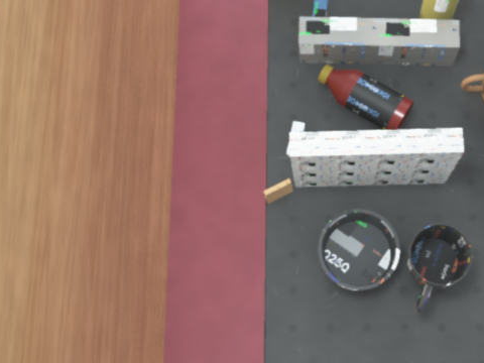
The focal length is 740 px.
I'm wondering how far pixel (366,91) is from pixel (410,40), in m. 0.106
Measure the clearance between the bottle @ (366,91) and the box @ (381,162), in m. 0.039
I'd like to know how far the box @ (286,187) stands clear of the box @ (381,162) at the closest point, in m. 0.006
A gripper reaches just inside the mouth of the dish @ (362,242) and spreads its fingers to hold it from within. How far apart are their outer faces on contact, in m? 0.111
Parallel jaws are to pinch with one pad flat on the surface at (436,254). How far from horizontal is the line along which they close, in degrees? 90
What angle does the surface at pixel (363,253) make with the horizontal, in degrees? 0
